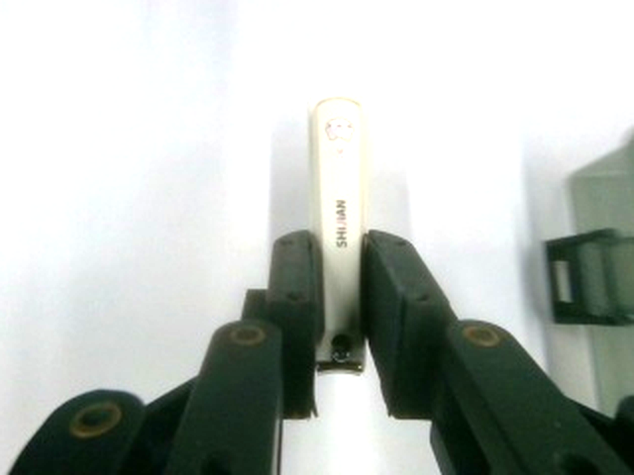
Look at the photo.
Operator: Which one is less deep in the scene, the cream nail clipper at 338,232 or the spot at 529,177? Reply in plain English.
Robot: the cream nail clipper at 338,232
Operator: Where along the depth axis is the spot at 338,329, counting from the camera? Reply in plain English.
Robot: It's 9.0 centimetres away.
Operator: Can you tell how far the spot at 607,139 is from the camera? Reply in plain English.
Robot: It's 15.3 centimetres away.
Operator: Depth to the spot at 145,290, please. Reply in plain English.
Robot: It's 13.7 centimetres away.
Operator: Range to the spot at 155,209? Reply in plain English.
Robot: 14.1 centimetres or so.
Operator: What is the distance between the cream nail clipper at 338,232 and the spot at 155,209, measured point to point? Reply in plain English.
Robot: Roughly 7.9 centimetres in a straight line.
